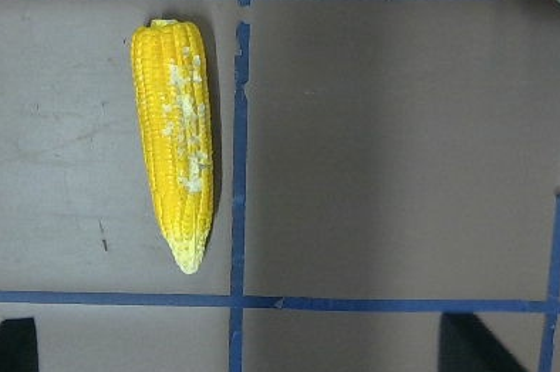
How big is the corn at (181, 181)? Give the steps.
True span ~ 18.8 cm
Opposite edges: (164, 20), (192, 273)
Span in pixels = sqrt((192 - 164)**2 + (273 - 20)**2) = 255 px
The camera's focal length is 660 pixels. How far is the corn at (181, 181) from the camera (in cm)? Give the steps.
Depth = focal length * true span / span in pixels = 660 * 18.8 / 255 = 48.7 cm
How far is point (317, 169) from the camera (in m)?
0.493
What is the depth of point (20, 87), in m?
0.491
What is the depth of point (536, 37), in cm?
46.8
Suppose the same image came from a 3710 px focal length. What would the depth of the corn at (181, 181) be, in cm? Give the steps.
Depth = focal length * true span / span in pixels = 3710 * 18.8 / 255 = 273.5 cm
